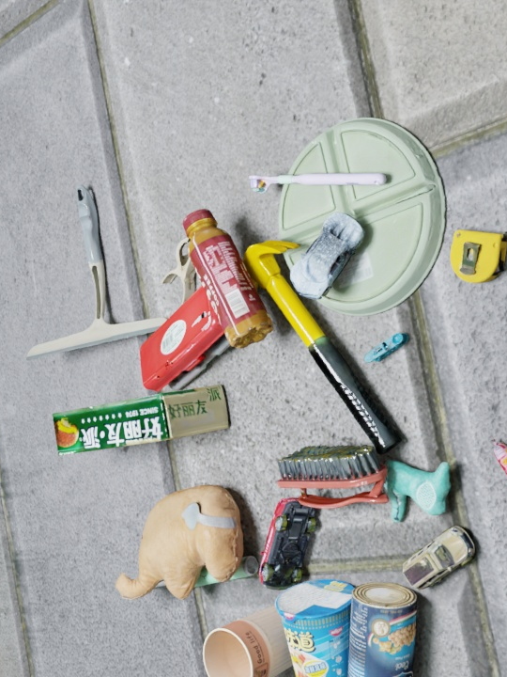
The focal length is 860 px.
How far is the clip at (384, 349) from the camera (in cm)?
98.3
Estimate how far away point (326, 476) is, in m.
0.969
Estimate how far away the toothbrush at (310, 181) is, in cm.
99.8
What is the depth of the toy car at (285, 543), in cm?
107.3
